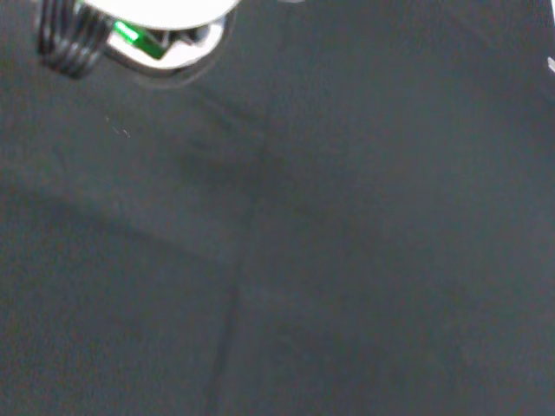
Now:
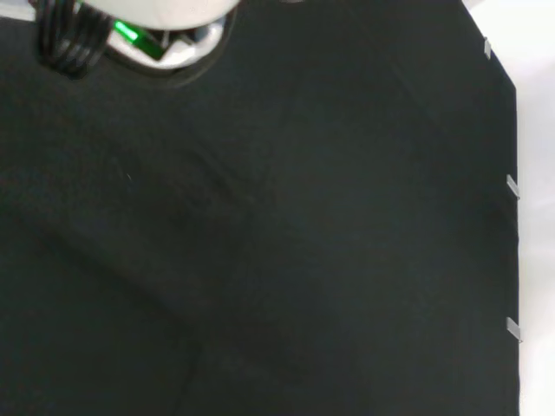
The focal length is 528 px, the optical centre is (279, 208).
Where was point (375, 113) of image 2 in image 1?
[386, 18]
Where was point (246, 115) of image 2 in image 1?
[241, 47]
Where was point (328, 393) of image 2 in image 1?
[379, 314]
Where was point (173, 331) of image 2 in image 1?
[204, 278]
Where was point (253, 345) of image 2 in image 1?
[291, 278]
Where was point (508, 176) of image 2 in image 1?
[550, 58]
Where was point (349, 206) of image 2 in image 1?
[371, 122]
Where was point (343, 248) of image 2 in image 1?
[372, 166]
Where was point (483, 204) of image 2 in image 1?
[525, 94]
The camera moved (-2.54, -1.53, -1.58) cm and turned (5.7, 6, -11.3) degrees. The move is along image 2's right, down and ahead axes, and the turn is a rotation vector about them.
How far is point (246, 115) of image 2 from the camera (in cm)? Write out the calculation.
Match in image 1: (241, 47)
Lens distortion: small
Corrected for the turn = (241, 47) rotated by (-5.7, -6, 11.3) degrees = (214, 92)
Shift in x = 214 − 246 = -32 px
Pixels from centre = 214 − 279 = -65 px
Depth = (focal length × move right − pixels from centre × move ahead) ÷ shift = (528 × (-2.54) − (-65) × (-1.58)) ÷ (-32) = (-1341.12 − 102.7) ÷ (-32) = -1443.82 ÷ (-32) = 45.1 cm
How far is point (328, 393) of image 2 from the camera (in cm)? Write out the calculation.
Match in image 1: (379, 314)
Lens distortion: small
Corrected for the turn = (379, 314) rotated by (-5.7, -6, 11.3) degrees = (297, 381)
Shift in x = 297 − 328 = -31 px
Pixels from centre = 297 − 279 = 18 px
Depth = (focal length × move right − pixels from centre × move ahead) ÷ shift = (528 × (-2.54) − 18 × (-1.58)) ÷ (-31) = (-1341.12 − (-28.44)) ÷ (-31) = -1312.68 ÷ (-31) = 42.3 cm
